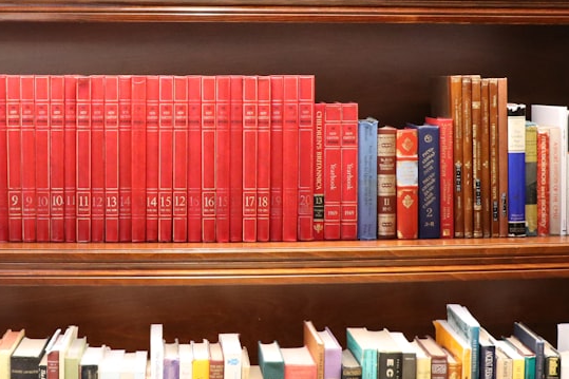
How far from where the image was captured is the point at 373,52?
1799 millimetres

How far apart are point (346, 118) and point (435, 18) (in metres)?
0.25

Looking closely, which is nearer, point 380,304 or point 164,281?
point 164,281

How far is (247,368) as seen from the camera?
1.58m

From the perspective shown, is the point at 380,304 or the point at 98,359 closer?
the point at 98,359

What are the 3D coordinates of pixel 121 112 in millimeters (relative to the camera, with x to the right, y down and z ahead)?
(-303, -143, 1444)

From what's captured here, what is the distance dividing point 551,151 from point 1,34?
3.86 ft

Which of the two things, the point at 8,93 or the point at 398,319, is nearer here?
the point at 8,93

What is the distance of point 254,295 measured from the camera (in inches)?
71.1

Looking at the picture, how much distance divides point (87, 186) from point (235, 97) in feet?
1.07

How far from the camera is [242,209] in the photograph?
1.51m

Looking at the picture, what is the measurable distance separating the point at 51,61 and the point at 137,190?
17.0 inches

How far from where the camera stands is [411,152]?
1565 mm

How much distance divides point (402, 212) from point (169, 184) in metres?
0.46

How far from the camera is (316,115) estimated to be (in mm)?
1513

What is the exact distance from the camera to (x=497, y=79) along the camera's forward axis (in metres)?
1.58

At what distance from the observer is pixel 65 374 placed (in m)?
1.50

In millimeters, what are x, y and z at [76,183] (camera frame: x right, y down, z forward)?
(-391, -11, 1452)

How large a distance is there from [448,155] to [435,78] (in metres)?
0.20

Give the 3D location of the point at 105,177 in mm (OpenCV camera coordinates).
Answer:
(-337, -21, 1458)

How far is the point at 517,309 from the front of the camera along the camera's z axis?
193cm
